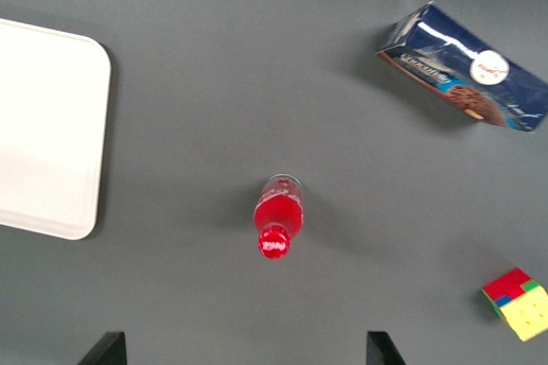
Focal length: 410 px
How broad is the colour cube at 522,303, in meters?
0.061m
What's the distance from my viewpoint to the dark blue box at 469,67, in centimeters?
37.5cm
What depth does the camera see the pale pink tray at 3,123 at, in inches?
21.2in
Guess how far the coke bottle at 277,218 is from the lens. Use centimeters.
40.3cm
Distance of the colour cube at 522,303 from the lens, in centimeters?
50.7cm
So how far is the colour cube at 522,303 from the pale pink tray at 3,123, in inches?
27.9in
